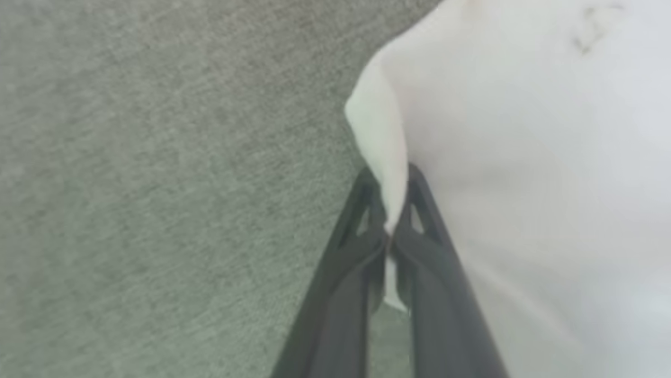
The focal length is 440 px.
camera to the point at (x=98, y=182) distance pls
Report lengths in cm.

Around 11cm.

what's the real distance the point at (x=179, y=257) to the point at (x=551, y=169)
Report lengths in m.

Around 0.09m.

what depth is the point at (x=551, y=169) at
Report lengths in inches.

Around 4in.

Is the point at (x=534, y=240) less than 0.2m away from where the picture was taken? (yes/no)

Yes.

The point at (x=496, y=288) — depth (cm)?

Around 11cm.

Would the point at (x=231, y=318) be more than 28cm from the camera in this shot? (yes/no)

No.

